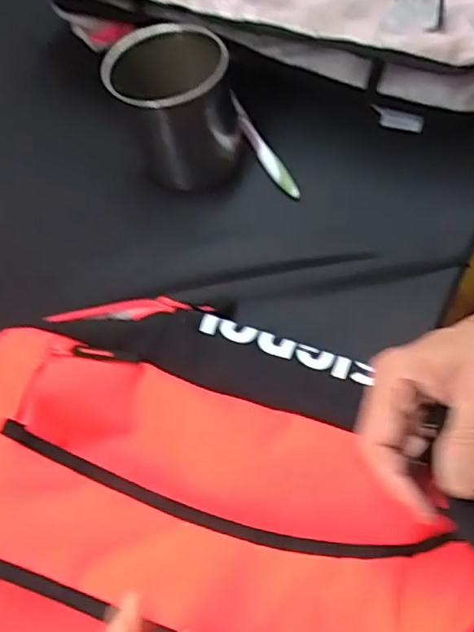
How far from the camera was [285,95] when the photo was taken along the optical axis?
1.996 feet

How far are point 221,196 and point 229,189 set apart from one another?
0.01m

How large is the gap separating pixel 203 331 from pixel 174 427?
0.08 metres

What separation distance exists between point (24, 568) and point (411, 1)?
52.4 cm

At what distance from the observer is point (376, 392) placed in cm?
26.2

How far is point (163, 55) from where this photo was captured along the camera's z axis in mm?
570

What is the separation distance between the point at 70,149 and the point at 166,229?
0.544 feet

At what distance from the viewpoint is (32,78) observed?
0.76 meters

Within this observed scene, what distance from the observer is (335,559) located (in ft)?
0.96

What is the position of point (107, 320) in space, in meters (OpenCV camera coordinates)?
(-0.090, 0.010, 0.441)

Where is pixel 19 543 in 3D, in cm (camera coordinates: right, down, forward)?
(-11.9, 13.1, 31.8)

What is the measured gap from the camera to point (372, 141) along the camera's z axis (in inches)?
23.12

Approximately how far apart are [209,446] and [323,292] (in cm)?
16.6

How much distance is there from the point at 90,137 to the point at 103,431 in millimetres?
371

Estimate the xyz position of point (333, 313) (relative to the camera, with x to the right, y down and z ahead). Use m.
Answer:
(0.085, 0.002, 0.479)

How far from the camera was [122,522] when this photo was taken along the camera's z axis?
33.0 centimetres

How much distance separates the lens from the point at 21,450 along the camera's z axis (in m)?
0.35

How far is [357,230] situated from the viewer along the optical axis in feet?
1.69
